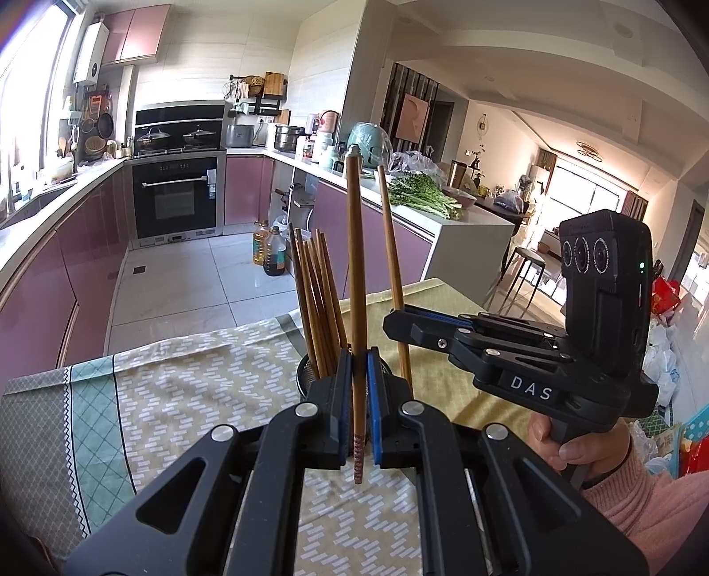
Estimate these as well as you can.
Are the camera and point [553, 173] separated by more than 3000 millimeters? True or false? True.
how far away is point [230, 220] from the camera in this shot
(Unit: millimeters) 2212 millimeters from the camera.
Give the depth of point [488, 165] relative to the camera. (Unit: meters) 4.619 meters or so.
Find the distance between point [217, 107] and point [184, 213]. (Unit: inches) Straight line: 41.7 inches.
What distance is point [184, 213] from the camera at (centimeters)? The depth is 191.7 centimeters.
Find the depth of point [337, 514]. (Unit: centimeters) Estimated at 19.4 centimeters.
